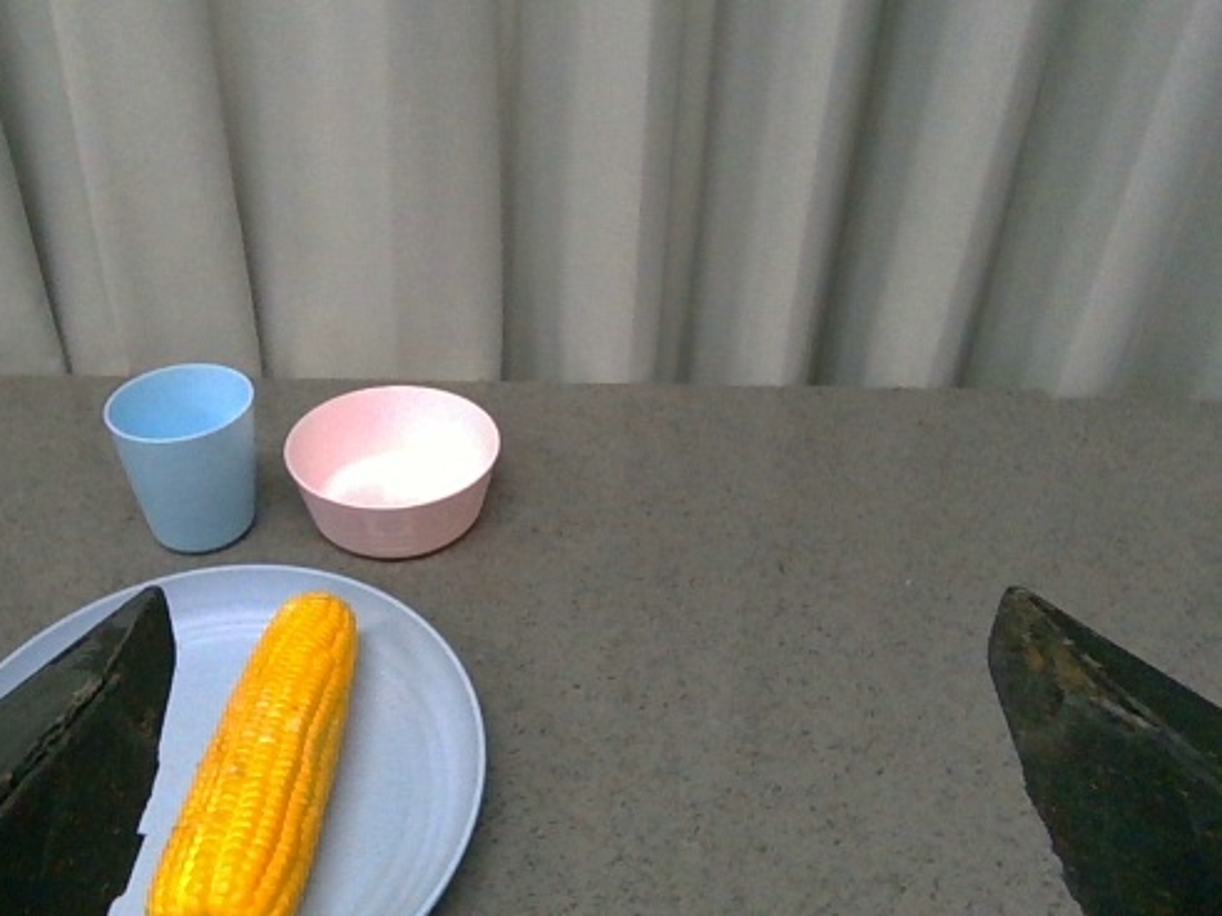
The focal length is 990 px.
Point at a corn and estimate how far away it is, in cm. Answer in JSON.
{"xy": [260, 777], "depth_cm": 35.8}
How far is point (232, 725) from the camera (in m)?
0.380
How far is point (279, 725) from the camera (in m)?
0.379
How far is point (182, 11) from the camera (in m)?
0.585
